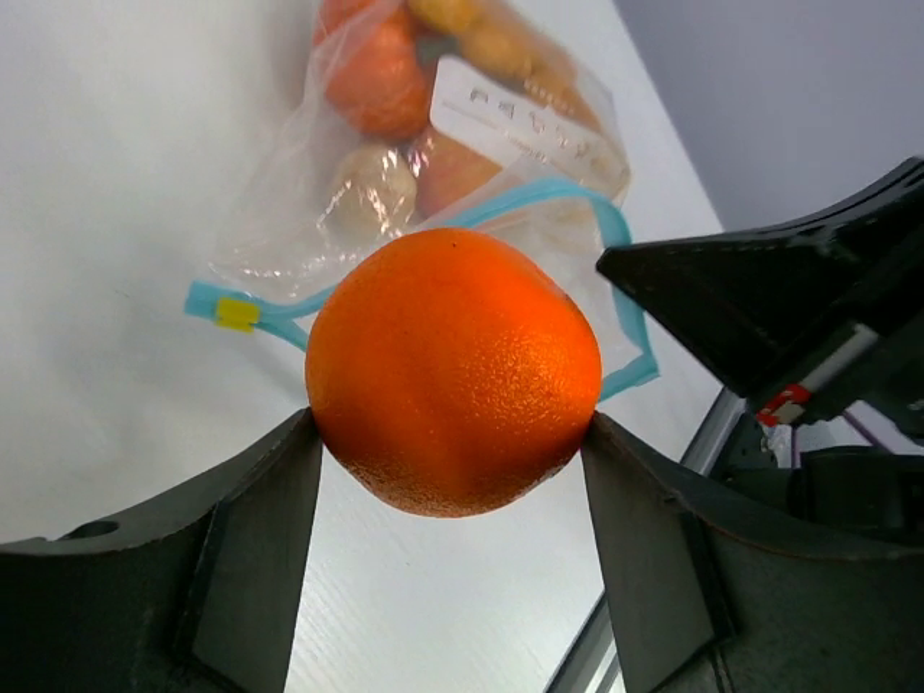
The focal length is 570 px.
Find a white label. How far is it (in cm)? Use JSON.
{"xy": [495, 121], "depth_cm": 26.1}
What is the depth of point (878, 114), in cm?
53.2
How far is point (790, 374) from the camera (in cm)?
20.7
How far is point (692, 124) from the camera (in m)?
0.634
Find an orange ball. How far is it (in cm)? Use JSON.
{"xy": [454, 368], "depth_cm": 11.8}
